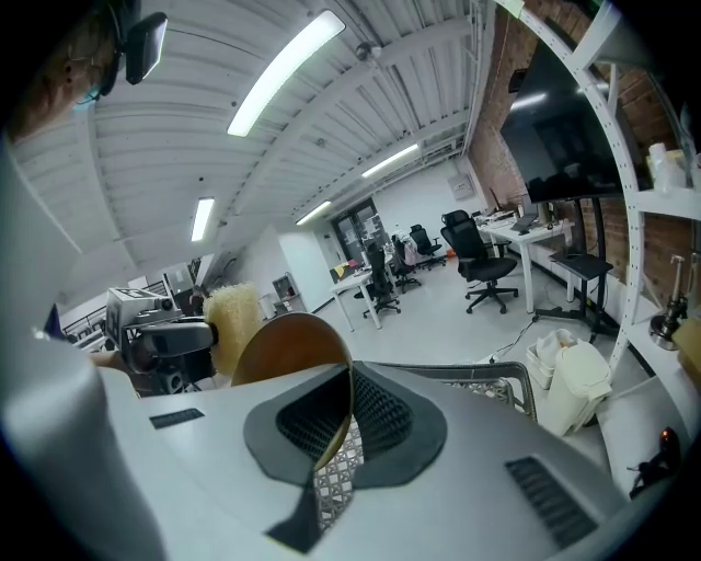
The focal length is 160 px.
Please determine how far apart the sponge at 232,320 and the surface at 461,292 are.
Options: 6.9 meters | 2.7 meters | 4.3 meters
2.7 meters
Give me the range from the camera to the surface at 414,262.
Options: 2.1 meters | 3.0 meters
3.0 meters
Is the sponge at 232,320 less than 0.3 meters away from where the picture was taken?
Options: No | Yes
Yes
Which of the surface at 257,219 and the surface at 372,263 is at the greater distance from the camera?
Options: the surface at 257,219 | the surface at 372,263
the surface at 257,219
